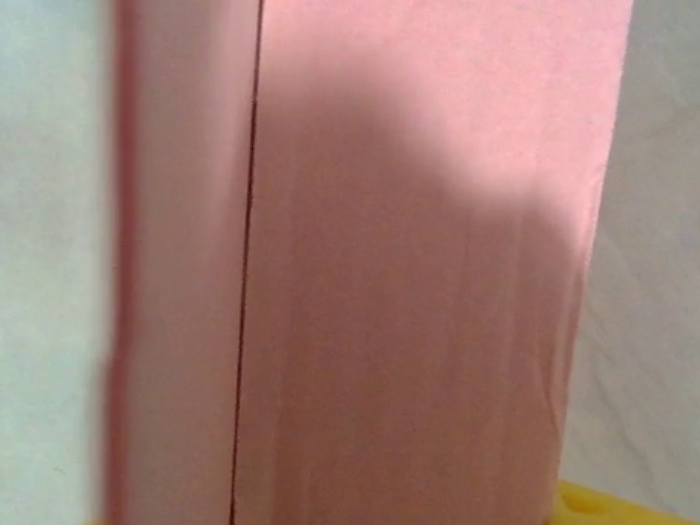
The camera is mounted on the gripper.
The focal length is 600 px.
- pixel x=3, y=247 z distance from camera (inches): 13
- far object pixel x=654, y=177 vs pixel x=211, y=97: pixel x=654, y=177
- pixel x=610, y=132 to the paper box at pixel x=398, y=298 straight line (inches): 1
